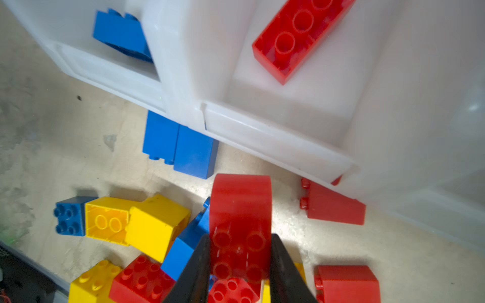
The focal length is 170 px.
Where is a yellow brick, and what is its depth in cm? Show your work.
Pixel: (159, 218)
Endpoints: (130, 209), (176, 237)
Apparent size = √((176 − 130)² + (237 − 209)²) = 54 px
Physical size ≈ 4.5 cm
Depth = focal length × physical size / apparent size = 170 × 4.5 / 54 = 14.2 cm
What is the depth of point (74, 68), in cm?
13.1
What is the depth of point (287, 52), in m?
0.11
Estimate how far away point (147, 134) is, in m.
0.15
